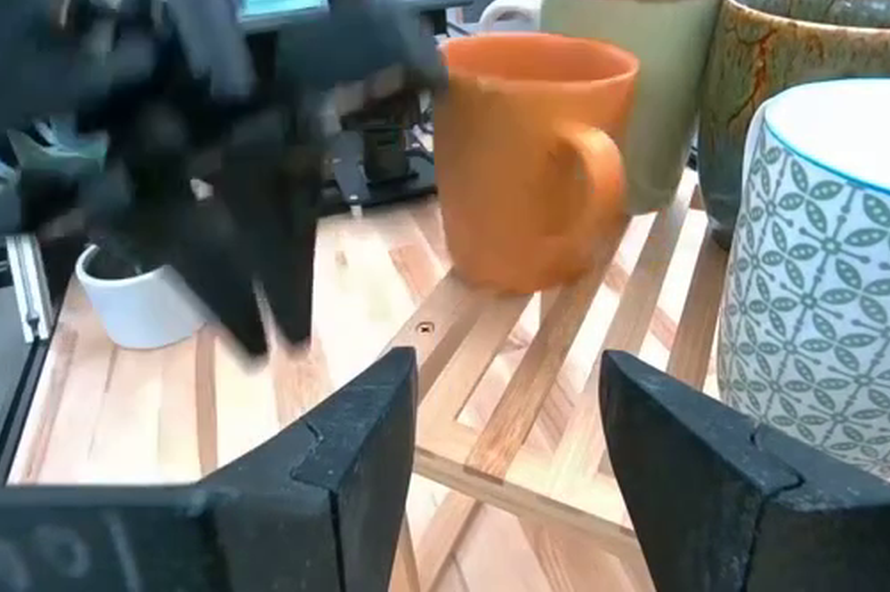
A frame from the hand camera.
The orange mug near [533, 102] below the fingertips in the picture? No.
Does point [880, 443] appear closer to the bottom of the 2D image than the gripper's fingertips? Yes.
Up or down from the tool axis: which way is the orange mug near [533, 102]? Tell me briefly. The gripper should go up.
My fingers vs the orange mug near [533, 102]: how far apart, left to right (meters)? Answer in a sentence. The lateral offset of the orange mug near [533, 102] from the gripper fingertips is 0.015 m to the right.
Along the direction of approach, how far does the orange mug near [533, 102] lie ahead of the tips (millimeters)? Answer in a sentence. Along the gripper's pointing direction, the orange mug near [533, 102] lies ahead of the fingertips by 115 mm.
